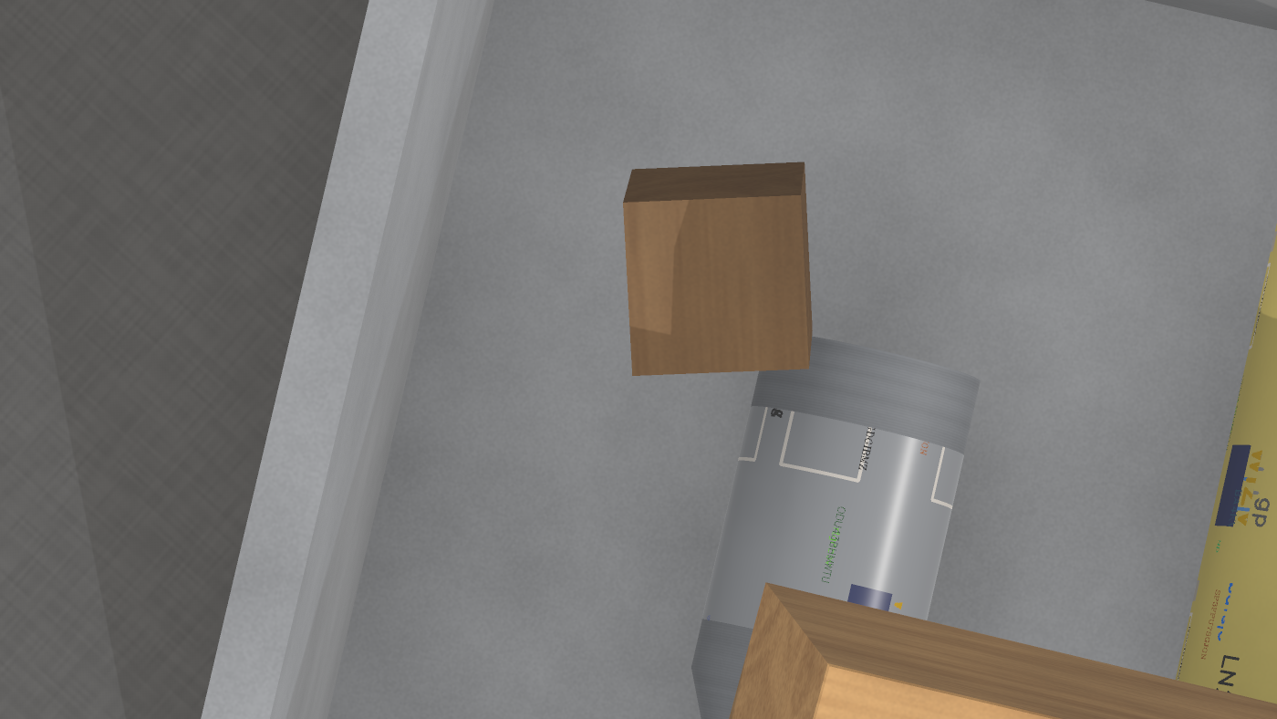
Prompt: Tell me the distance from the camera to the block near x=718, y=268. No need to be exact. Don't use digits.
Response: One hundred four centimetres.

Prompt: From where this photo was taken, how far away is the spot at pixel x=968, y=121? No need to be exact. Don't use digits.
Response: One hundred twelve centimetres.

Prompt: Which is nearer in depth, the spot at pixel x=1006, y=260 or the spot at pixel x=279, y=620?
Response: The spot at pixel x=279, y=620.

